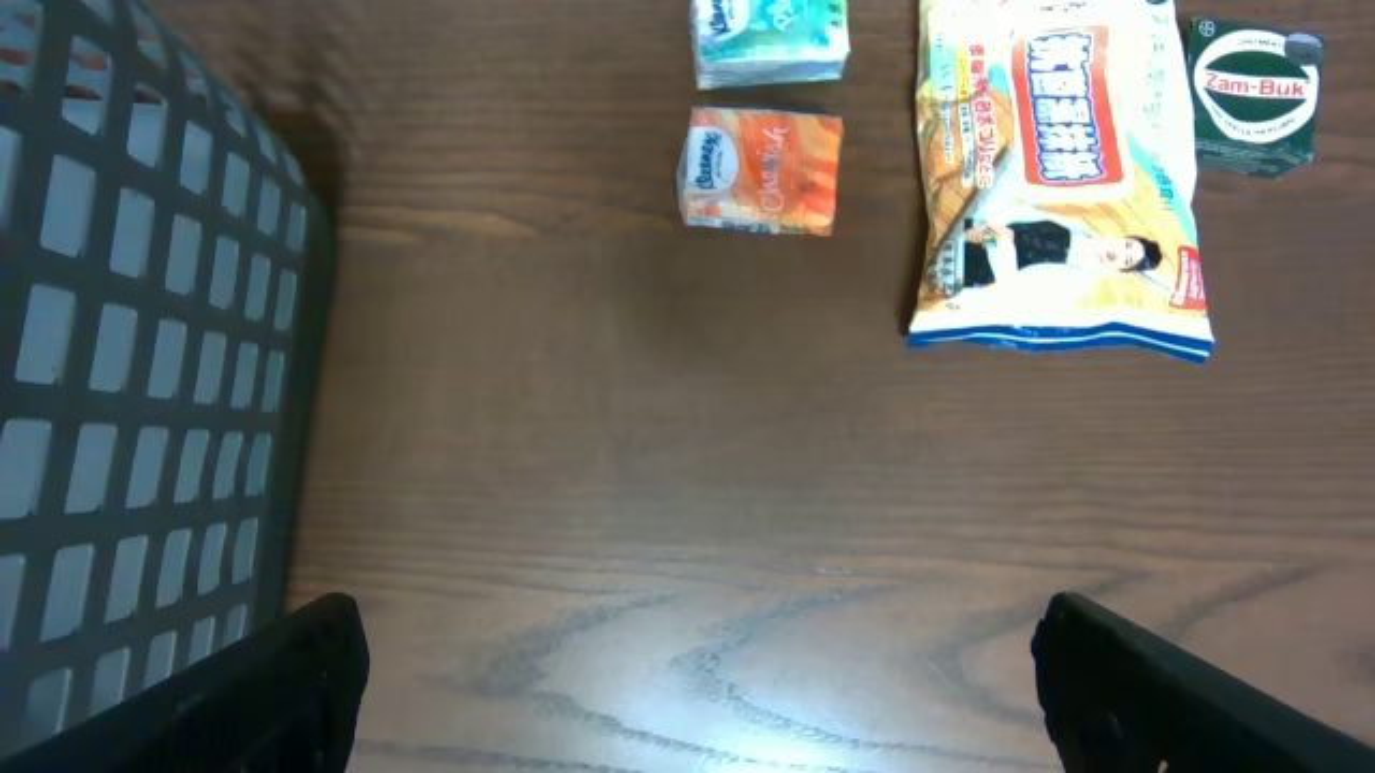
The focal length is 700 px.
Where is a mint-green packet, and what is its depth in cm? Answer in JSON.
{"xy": [765, 41], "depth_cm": 32.9}
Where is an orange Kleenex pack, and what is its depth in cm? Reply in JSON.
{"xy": [761, 153], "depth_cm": 32.5}
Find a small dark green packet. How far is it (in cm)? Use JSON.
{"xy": [1253, 63], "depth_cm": 32.2}
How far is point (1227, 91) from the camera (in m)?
0.321
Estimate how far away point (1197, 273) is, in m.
0.300
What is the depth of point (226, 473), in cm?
26.8
